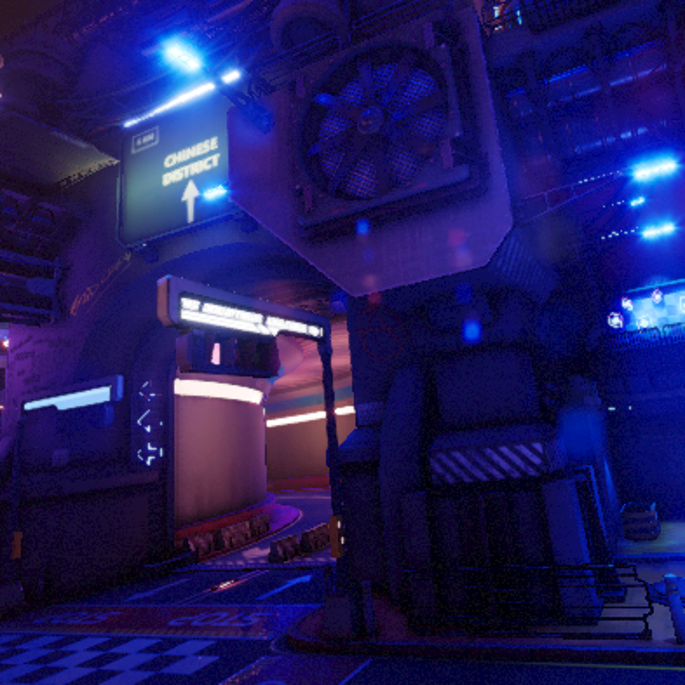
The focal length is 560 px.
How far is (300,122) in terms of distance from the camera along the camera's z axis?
12.8 metres

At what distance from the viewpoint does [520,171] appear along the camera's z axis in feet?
43.0

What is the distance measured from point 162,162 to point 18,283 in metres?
7.68

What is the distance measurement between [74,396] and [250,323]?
12467 millimetres

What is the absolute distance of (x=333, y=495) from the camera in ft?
46.0

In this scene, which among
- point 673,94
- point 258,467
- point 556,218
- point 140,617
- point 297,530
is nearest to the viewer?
point 673,94

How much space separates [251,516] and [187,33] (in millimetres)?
38846

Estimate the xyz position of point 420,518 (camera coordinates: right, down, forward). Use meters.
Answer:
(1.91, 4.01, 13.47)

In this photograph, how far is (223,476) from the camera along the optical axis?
33618 mm

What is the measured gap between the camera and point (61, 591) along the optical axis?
76.6 feet

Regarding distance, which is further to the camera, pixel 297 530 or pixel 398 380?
pixel 297 530

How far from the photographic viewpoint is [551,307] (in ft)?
72.9

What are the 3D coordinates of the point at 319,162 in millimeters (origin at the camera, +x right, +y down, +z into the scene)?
(-499, -4301, 12964)

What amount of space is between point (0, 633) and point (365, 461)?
40.5ft

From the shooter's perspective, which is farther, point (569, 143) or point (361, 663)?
point (569, 143)

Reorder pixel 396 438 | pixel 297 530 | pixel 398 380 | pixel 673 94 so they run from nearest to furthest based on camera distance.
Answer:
pixel 673 94
pixel 396 438
pixel 398 380
pixel 297 530

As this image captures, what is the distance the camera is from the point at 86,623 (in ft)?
63.0

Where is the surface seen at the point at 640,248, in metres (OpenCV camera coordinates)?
(16.07, -5.06, 27.89)

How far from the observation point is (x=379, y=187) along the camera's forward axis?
11818mm

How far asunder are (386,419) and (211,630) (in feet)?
23.0

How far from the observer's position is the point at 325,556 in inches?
958

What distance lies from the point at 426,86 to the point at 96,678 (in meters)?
14.8
